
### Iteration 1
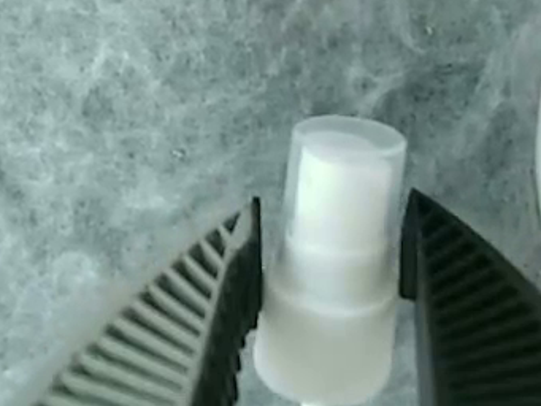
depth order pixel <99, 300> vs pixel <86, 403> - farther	Pixel <99, 300>.

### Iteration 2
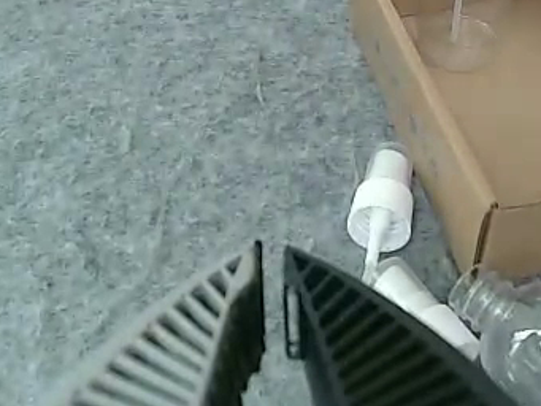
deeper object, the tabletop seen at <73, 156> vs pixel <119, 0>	Pixel <119, 0>.

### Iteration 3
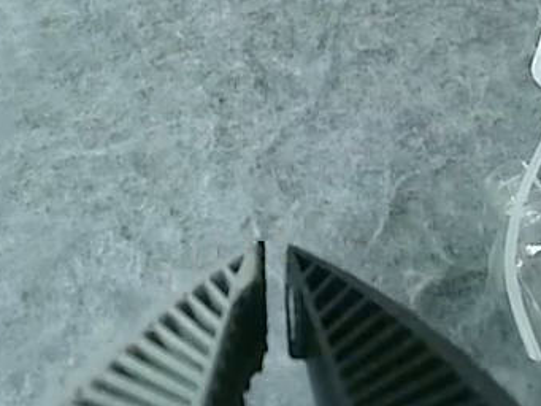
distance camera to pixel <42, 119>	10.0 inches.

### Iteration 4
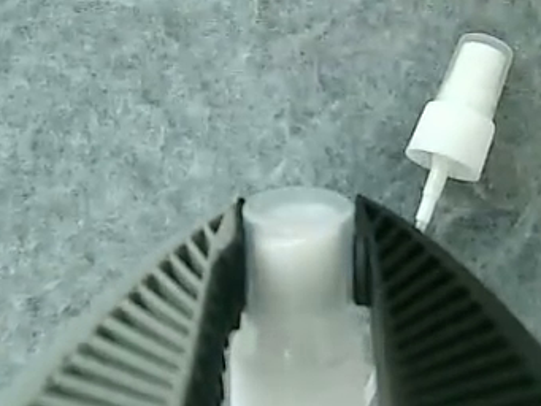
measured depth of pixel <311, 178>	8.3 inches.
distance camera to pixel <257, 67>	8.5 inches.
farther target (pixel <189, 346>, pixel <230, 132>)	Pixel <230, 132>.

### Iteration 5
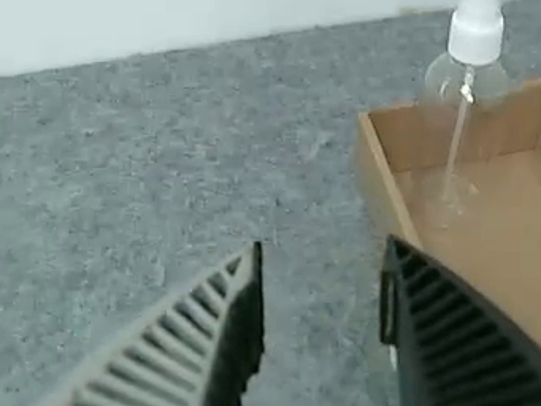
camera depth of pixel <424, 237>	13.4 inches.
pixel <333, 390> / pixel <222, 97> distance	7.0 inches.
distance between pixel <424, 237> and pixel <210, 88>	5.9 inches.
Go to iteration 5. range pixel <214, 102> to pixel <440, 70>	5.5 inches.
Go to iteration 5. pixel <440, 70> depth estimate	12.2 inches.
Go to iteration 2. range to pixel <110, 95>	15.0 inches.
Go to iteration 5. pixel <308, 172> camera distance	14.2 inches.
